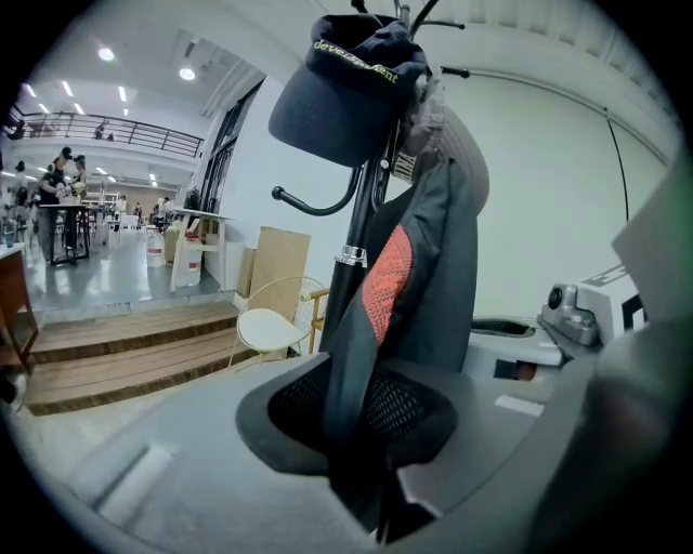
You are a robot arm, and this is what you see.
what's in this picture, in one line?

A fisheye view of a stand hung with caps and a dark jacket, with a large busy hall behind it on the left.

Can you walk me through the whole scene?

A black stand with hooks is in the middle, holding caps and a dark jacket with a red patch on it. Wooden steps on the left lead up to a bright hall with people, tables and a railed upper level. Grey gripper parts fill the bottom and right edge of the wide, round view.

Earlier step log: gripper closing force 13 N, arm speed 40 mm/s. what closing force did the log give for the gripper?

13 N

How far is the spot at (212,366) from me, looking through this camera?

Around 32.8 in.

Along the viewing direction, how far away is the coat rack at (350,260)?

That's 8.3 in.

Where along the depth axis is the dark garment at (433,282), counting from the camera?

3.7 in, roughly.

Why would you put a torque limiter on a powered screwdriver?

It stops the driver from overtightening and stripping the screw.

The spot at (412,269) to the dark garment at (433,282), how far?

About 0.9 in apart.

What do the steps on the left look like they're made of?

They look like wood.

